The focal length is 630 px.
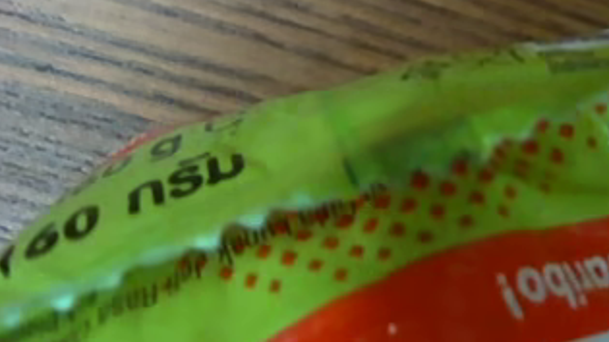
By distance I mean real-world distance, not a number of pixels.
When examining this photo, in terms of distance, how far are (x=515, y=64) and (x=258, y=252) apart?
1.43 inches

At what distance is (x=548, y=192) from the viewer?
2.31 inches

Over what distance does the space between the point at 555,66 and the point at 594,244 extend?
0.87 inches

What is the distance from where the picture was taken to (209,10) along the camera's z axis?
0.090 meters

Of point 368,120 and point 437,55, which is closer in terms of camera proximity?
point 368,120

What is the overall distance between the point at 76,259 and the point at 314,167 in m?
0.023

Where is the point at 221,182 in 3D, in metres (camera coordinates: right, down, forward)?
(-0.008, 0.001, 0.064)

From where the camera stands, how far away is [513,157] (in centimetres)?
6.0

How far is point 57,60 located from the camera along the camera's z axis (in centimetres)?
9.4

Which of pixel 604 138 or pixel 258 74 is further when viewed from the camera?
pixel 258 74

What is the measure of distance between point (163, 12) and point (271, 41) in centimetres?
1.5

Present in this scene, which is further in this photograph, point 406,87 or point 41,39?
point 41,39

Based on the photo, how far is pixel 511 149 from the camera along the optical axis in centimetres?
6.0

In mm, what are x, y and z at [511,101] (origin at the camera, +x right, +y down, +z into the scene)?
(22, -7, 64)

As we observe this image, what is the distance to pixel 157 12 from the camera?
0.091 meters

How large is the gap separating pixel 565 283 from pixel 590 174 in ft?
0.038

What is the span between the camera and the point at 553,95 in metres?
0.064

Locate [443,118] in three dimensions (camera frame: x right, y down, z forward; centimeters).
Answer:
(1.4, -0.5, 6.3)

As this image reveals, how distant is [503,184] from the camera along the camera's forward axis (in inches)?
2.32

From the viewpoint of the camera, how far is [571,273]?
56 mm
